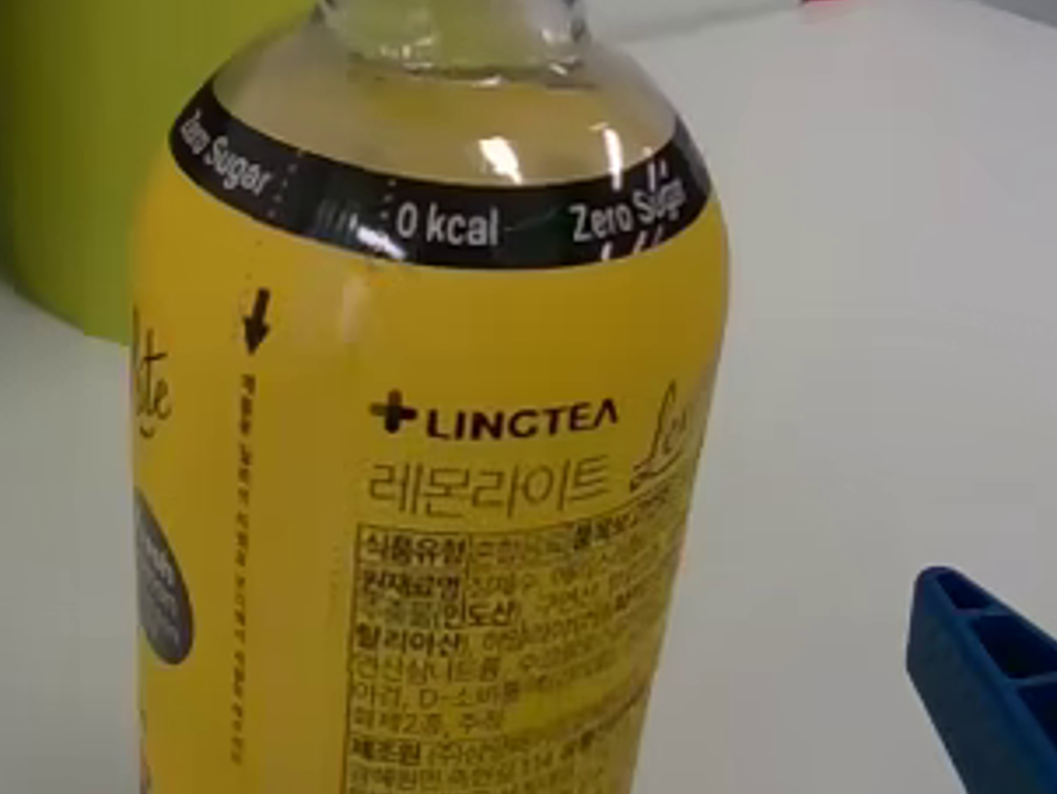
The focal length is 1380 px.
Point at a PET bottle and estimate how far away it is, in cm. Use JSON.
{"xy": [432, 575], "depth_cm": 12.7}
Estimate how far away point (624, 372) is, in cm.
12.3
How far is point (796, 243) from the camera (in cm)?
50.2
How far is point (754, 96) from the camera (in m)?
0.637
